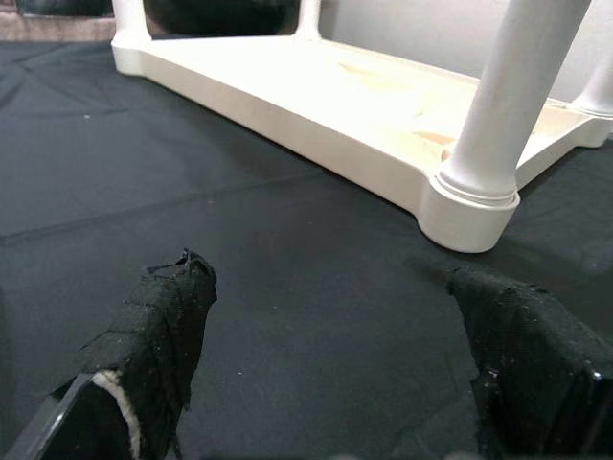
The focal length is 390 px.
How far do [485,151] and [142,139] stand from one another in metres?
0.26

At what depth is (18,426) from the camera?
0.412 feet

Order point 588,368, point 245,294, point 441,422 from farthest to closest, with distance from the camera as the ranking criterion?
point 245,294 > point 441,422 > point 588,368

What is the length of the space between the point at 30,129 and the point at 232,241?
0.23m

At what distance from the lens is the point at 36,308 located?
0.546 ft

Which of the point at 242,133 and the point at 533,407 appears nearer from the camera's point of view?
the point at 533,407

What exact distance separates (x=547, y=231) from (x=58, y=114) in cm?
40.9

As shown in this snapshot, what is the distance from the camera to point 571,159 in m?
0.37

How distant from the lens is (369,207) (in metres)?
0.26

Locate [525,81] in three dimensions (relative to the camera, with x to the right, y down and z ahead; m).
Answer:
(0.104, -0.071, 0.187)

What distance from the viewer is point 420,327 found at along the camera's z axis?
17.3 centimetres

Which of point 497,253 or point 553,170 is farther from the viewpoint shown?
point 553,170

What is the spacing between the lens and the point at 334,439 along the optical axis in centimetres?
12.9

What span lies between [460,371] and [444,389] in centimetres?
1.2

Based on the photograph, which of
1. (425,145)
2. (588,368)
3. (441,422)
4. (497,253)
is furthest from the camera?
(425,145)

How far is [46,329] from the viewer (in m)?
0.16

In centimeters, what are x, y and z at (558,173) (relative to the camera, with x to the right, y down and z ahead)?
(21.7, -4.9, 33.9)

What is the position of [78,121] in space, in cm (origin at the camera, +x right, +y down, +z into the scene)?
(-20.6, -9.7, 34.6)

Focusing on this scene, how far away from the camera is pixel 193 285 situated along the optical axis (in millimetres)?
87

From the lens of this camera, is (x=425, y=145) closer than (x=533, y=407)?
No

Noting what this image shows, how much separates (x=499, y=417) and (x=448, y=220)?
159mm

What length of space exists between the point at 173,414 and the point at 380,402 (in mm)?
87

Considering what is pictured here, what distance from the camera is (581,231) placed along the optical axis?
254 millimetres
